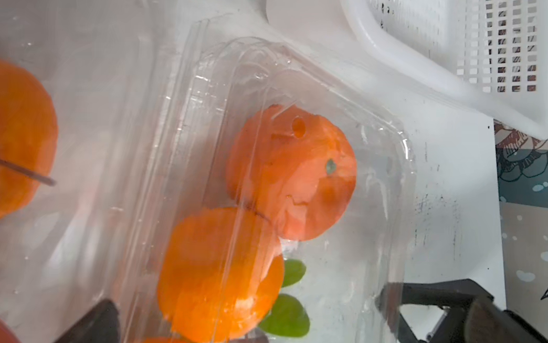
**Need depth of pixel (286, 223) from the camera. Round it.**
19 cm

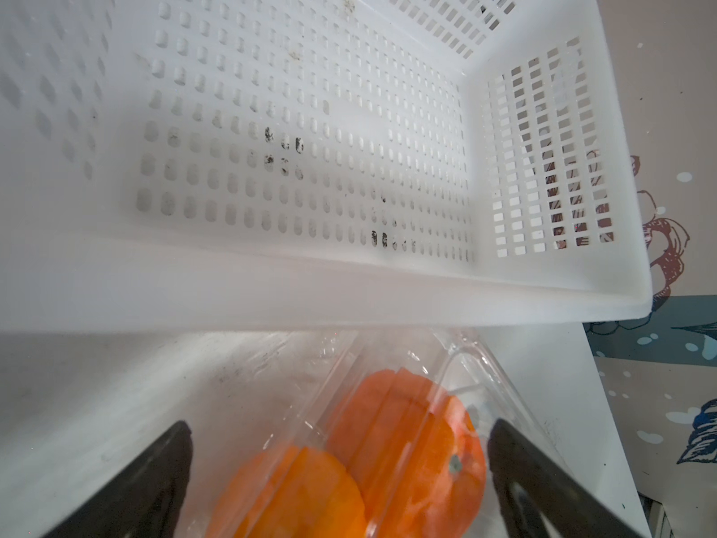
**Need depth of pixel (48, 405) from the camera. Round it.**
11 cm

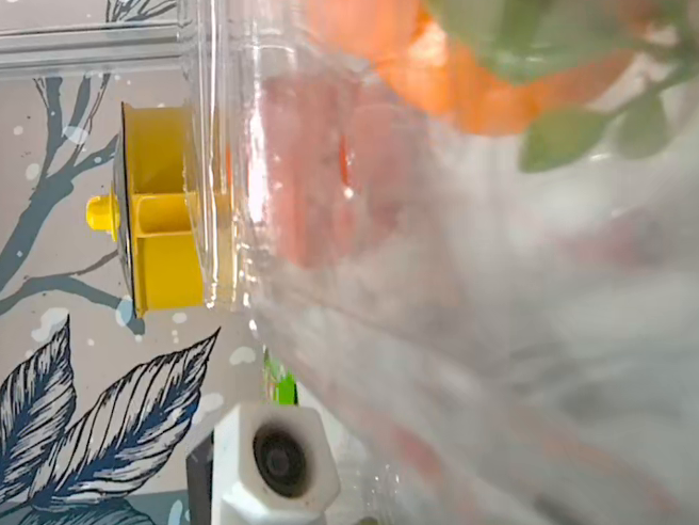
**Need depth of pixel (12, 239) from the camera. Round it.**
75 cm

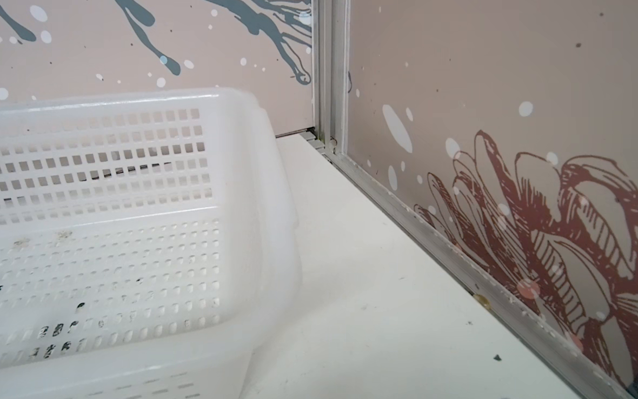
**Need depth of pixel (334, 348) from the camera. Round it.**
24 cm

